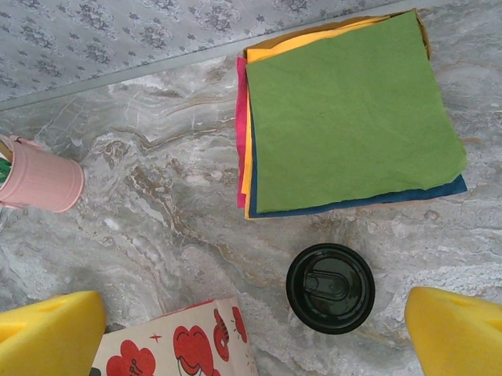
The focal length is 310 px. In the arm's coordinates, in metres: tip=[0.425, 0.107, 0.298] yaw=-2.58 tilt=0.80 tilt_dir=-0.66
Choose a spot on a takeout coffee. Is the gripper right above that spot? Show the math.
Takeout coffee: at (330, 288)
Where the gripper would land: (336, 287)
Error right in the picture ≈ -0.006 m
Error up in the picture ≈ -0.001 m
Picture right, in the arm's axes = (cos(yaw), sin(yaw)) = (cos(-2.58), sin(-2.58)) = (-0.846, -0.533)
Picture up, in the arm's axes = (-sin(yaw), cos(yaw)) = (0.533, -0.846)
Move = error right * picture right + error up * picture up = -0.006 * (-0.846, -0.533) + (-0.001) * (0.533, -0.846) = (0.005, 0.004) m
New position = tip + move = (0.425, 0.107) + (0.005, 0.004) = (0.430, 0.111) m
Length of the move = sqrt(0.005^2 + 0.004^2) = 0.006 m
Lined up (within 0.02 m)? 0.006 < 0.02, so yes
